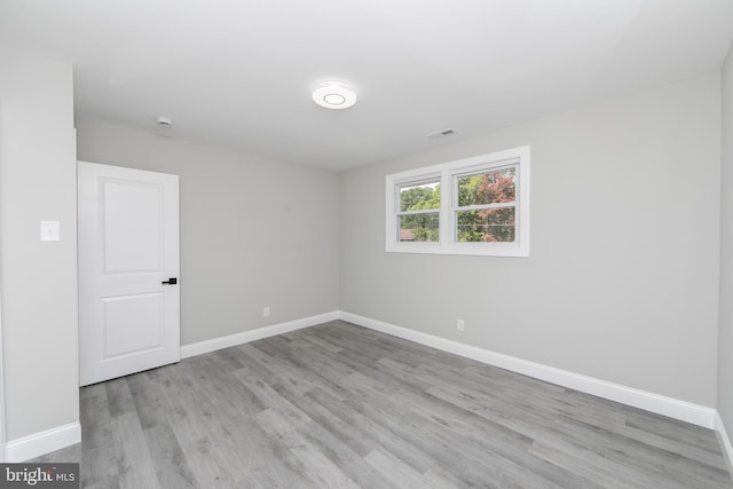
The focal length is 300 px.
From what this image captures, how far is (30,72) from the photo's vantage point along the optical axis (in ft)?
6.25

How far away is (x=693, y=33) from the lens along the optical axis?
1.76 m

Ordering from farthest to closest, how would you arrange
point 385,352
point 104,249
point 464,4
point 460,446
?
point 385,352, point 104,249, point 460,446, point 464,4

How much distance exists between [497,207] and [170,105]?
3332mm

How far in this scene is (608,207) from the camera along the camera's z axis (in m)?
2.57

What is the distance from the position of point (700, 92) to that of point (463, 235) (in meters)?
2.16

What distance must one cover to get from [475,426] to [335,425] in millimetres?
1033

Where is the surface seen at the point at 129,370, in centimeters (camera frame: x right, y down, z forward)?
(-236, 126, 302)

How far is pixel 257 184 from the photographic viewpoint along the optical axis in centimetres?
412

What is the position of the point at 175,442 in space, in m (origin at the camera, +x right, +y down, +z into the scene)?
(-1.28, 1.33, 2.03)

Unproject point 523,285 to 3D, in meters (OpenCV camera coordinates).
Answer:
(1.60, 0.42, 3.06)

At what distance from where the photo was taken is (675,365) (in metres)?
2.29

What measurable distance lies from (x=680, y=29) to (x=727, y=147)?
2.76ft

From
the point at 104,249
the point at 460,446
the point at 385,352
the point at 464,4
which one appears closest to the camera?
the point at 464,4

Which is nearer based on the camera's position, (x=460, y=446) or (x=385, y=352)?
(x=460, y=446)

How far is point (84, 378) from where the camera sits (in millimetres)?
2773

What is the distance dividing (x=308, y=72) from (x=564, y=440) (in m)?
3.09

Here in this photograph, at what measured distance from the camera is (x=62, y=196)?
78.3 inches

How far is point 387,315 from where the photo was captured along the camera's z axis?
4.38m

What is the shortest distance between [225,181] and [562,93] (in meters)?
3.68

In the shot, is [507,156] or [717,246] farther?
[507,156]

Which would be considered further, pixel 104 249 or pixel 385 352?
pixel 385 352

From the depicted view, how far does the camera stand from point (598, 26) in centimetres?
169
